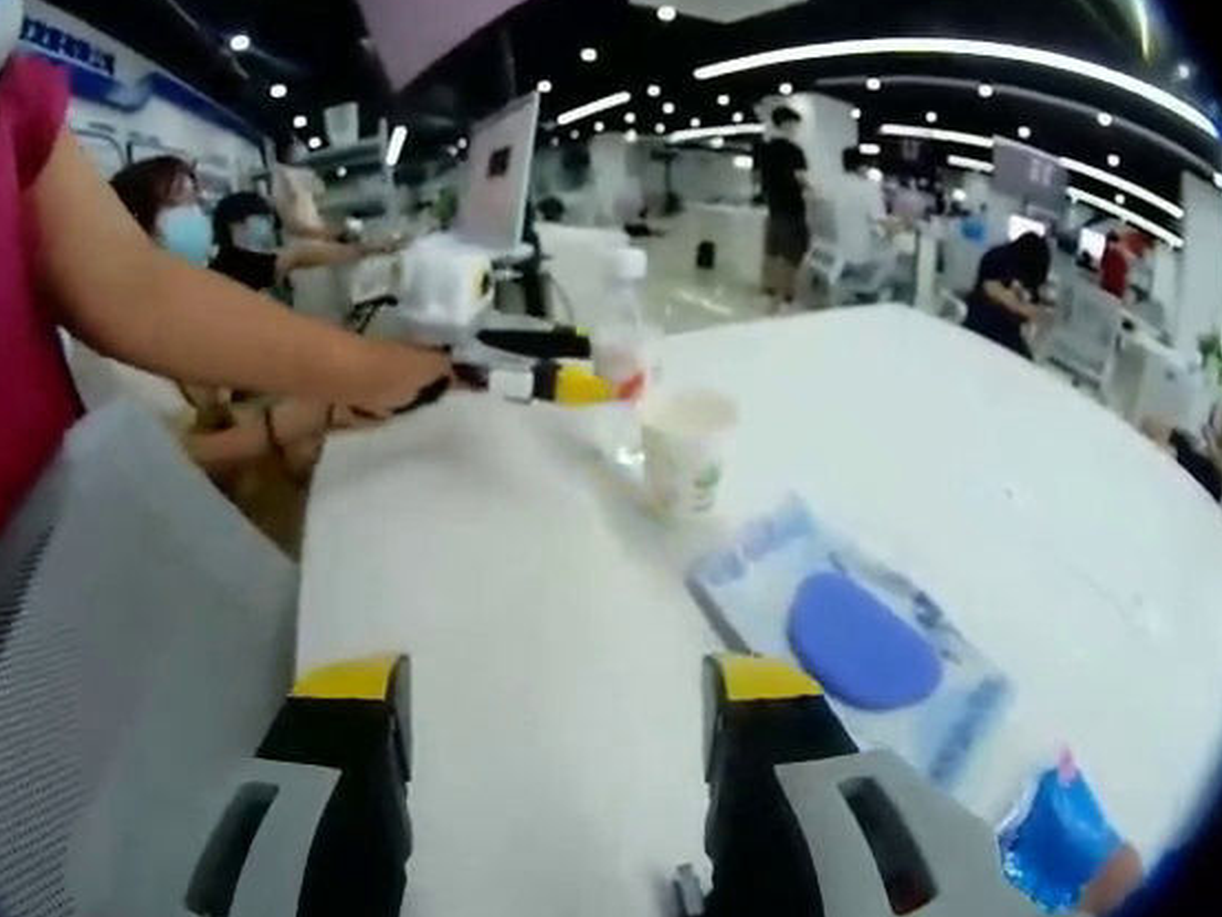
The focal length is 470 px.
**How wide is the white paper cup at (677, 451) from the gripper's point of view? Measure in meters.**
0.053 meters

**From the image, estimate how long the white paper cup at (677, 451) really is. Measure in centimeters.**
9.1 centimeters

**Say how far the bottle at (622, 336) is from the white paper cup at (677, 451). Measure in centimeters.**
10.0 centimeters

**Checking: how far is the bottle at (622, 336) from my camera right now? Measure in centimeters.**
33.7 centimeters

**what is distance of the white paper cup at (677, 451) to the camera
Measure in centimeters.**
29.1 centimeters

